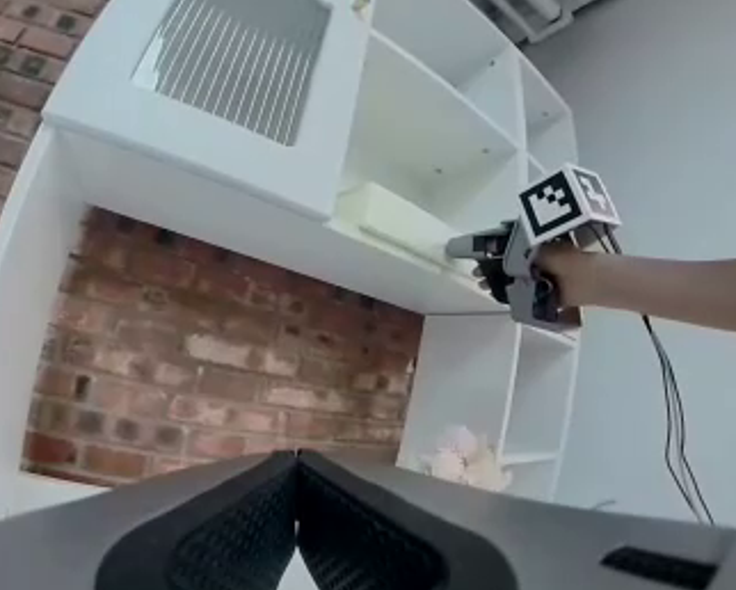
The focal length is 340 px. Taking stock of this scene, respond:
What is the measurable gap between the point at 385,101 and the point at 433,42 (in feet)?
1.058

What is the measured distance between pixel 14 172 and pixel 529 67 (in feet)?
3.673

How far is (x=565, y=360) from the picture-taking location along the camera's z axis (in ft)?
2.504

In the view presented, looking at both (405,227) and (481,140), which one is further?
(481,140)

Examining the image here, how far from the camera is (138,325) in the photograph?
1.618 feet

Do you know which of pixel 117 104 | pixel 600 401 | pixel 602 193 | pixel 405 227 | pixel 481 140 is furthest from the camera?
pixel 600 401

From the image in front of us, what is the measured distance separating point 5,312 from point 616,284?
570 mm

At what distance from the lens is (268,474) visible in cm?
9.0

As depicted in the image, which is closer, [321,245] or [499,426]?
[321,245]

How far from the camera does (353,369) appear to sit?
75.9 cm

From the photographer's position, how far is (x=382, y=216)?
0.409 metres

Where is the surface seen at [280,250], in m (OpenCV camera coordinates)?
(-0.130, -0.067, 0.501)

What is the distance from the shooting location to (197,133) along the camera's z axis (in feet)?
0.894

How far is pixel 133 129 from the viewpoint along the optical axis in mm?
237

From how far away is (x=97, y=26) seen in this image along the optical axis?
21.0 cm

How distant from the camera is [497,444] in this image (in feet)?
1.840

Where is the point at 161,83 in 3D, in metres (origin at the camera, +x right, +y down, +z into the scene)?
(-0.188, -0.203, 0.255)

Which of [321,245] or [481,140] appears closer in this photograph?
[321,245]

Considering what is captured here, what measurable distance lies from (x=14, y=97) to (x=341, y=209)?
62.3cm

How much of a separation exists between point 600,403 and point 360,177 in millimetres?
954

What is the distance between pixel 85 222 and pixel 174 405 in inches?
13.88

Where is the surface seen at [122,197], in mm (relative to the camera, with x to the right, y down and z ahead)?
(-317, -128, 369)

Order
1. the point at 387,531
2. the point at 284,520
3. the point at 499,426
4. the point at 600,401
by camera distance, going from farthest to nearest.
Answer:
1. the point at 600,401
2. the point at 499,426
3. the point at 284,520
4. the point at 387,531
